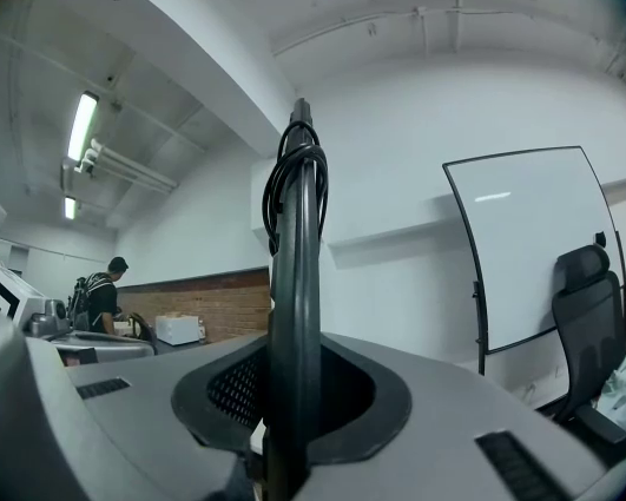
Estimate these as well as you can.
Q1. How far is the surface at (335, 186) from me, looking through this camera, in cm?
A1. The camera is 107.6 cm from the surface at (335, 186).

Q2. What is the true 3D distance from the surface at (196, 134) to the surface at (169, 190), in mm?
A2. That's roughly 955 mm.

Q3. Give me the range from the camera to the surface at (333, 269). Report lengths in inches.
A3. Around 42.1 in.

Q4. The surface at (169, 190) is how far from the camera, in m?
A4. 2.056 m from the camera.

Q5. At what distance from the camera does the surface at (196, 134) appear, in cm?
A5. Depth: 166.0 cm.

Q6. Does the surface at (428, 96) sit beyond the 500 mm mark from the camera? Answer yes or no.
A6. Yes.

